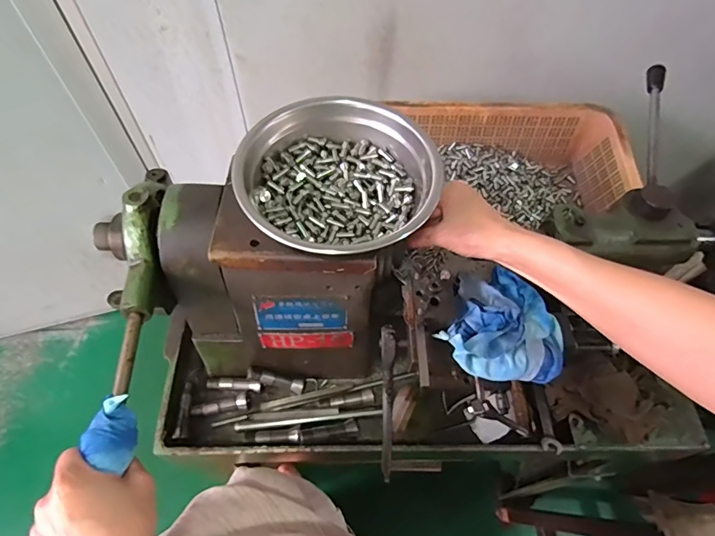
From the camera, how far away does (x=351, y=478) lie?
1113 mm

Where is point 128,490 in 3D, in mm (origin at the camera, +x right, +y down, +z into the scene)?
(-167, 162, 323)

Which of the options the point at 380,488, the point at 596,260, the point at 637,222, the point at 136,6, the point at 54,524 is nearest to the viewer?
the point at 54,524

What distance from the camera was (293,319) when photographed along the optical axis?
1.602 feet

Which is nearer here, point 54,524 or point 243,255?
point 54,524

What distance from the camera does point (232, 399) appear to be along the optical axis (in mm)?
595

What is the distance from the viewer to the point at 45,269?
1148 mm

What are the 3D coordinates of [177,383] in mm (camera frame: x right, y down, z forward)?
(-248, 159, 613)

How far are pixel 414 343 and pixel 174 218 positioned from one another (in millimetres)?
256

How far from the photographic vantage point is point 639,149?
1.091 meters

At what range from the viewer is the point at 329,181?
415 millimetres

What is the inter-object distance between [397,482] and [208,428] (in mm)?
711

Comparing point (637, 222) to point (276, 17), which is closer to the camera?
point (637, 222)

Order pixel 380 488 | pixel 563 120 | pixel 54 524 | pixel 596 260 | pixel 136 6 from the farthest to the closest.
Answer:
pixel 380 488 > pixel 563 120 > pixel 136 6 > pixel 596 260 > pixel 54 524

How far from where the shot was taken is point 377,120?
0.413 m

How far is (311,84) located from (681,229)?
612 mm

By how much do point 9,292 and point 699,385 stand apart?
1480 mm

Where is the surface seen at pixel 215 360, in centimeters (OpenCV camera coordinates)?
(-18.8, 12.3, 58.9)

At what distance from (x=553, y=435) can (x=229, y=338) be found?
1.392ft

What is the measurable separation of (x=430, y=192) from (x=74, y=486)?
1.119 feet

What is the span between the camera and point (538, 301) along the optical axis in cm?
44.3

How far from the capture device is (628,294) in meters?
0.331

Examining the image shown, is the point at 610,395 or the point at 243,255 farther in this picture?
the point at 610,395
